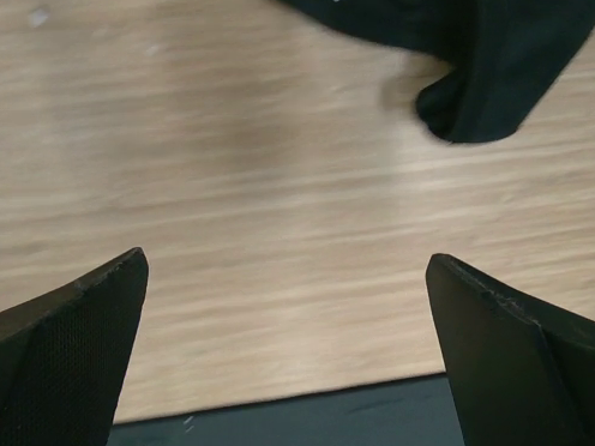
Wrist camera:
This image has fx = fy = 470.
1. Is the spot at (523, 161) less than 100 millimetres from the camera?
No.
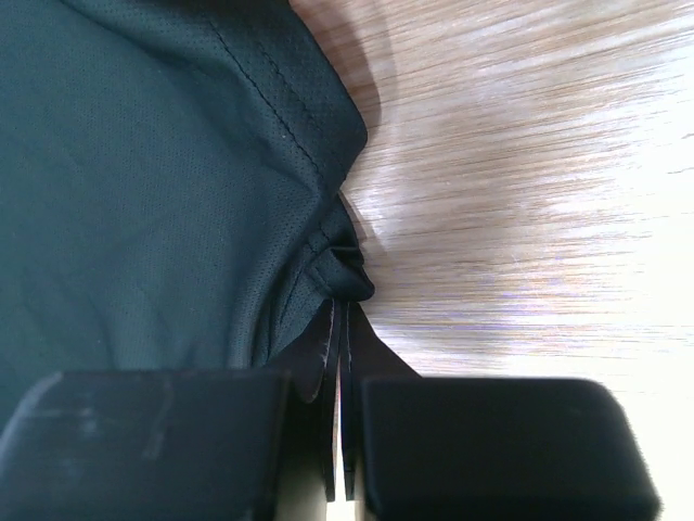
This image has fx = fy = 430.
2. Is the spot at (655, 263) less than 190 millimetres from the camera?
Yes.
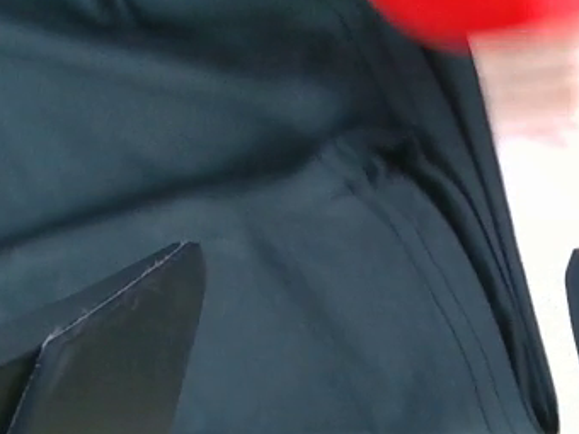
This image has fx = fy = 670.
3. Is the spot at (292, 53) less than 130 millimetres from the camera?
No.
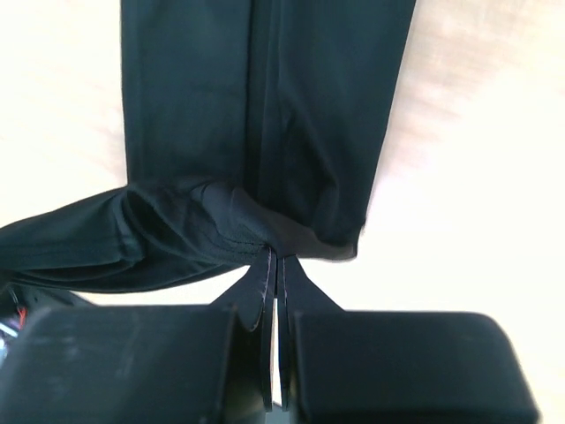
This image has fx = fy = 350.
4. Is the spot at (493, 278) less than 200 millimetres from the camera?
No.
